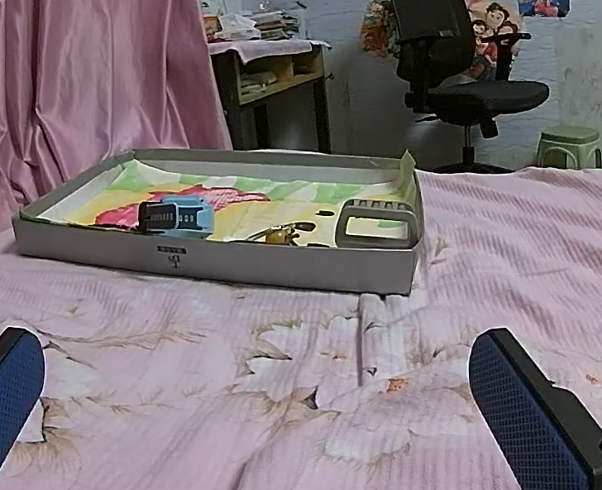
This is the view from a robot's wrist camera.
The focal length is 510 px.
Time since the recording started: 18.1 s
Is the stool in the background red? No, it's green
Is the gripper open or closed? Wide open
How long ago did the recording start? The recording started 18.1 seconds ago.
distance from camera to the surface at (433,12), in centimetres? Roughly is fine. Maybe 183 cm.
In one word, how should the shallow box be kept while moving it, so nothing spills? Level
